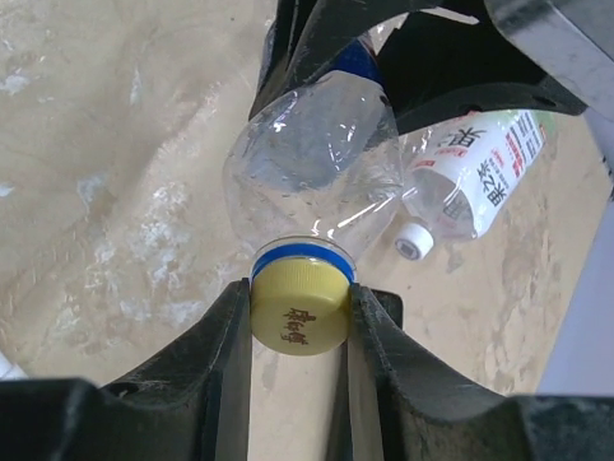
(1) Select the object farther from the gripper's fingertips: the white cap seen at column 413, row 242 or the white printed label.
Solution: the white printed label
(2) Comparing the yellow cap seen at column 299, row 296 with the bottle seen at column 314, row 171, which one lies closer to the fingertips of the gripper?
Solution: the yellow cap
